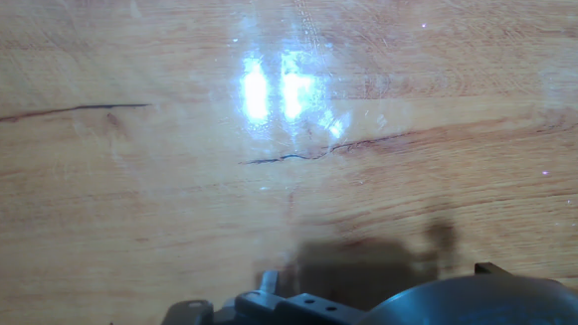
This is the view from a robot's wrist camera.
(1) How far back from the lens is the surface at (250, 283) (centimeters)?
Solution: 43 cm.
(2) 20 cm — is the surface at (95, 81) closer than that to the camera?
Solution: No.
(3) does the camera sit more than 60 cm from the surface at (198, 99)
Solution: No.
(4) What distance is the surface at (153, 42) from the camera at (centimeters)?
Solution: 43 cm.
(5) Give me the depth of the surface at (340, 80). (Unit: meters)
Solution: 0.42 m.
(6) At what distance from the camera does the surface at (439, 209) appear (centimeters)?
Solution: 43 cm.
